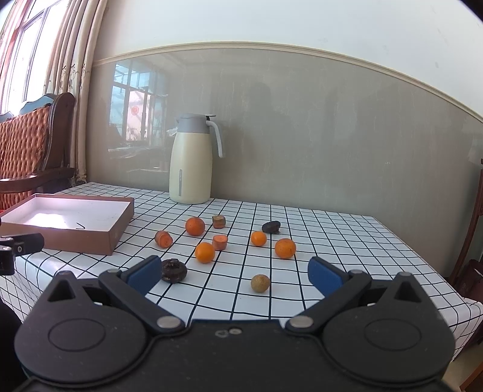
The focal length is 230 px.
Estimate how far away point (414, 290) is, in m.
0.06
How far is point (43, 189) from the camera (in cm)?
62.8
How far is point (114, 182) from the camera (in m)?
0.84
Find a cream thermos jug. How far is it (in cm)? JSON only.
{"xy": [192, 155], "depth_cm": 63.2}
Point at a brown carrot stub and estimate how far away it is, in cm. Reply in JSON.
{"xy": [220, 240], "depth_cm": 40.8}
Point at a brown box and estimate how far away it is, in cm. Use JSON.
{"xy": [91, 221], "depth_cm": 45.4}
